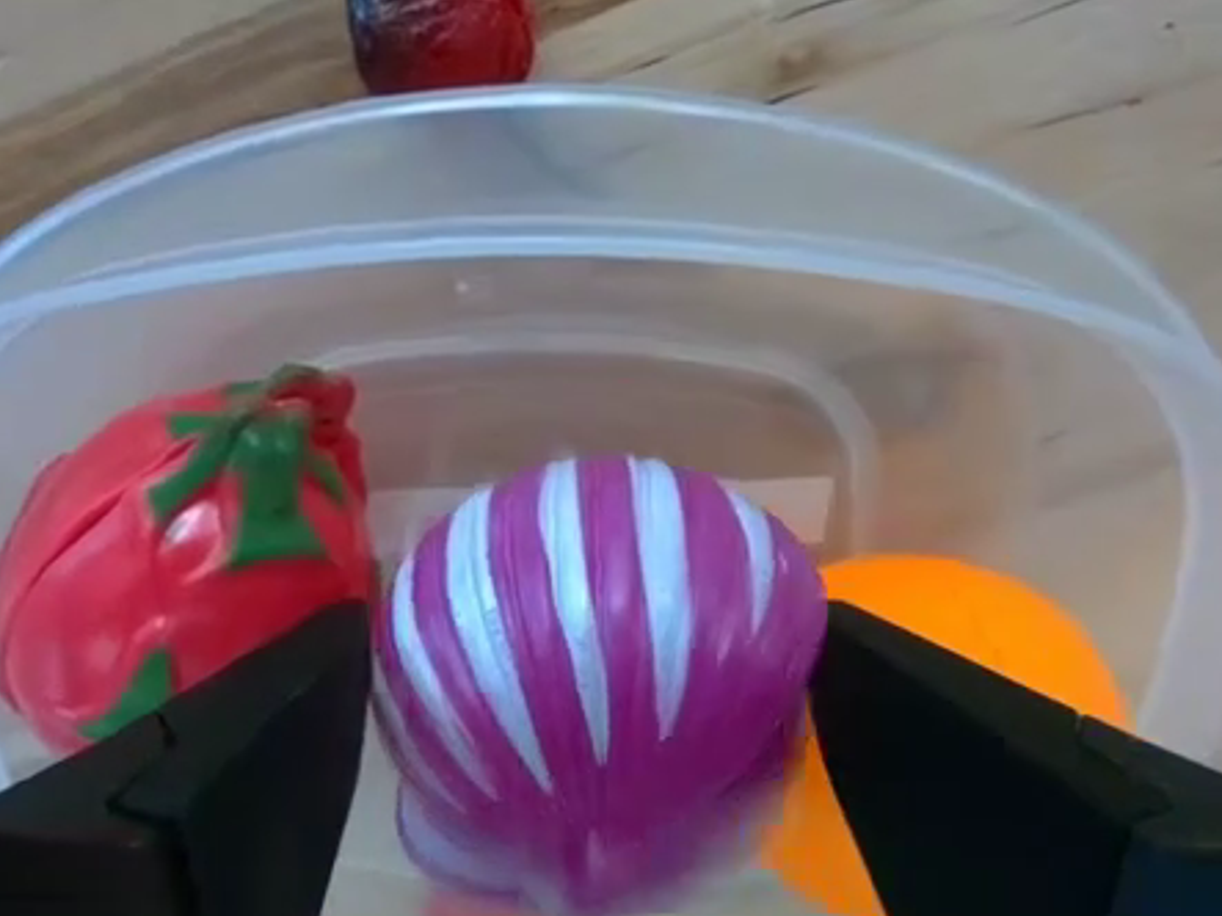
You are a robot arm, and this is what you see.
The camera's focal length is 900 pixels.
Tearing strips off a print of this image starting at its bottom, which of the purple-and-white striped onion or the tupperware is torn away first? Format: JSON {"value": "the purple-and-white striped onion"}
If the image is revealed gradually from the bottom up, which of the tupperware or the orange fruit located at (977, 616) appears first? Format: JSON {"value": "the orange fruit"}
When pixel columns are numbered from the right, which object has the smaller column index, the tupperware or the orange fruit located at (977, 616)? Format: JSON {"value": "the tupperware"}
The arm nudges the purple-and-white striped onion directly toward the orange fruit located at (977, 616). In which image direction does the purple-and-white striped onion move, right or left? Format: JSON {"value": "right"}
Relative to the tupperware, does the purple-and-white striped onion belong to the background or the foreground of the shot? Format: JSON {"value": "the foreground"}
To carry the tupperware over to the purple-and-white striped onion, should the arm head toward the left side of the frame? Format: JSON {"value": "yes"}
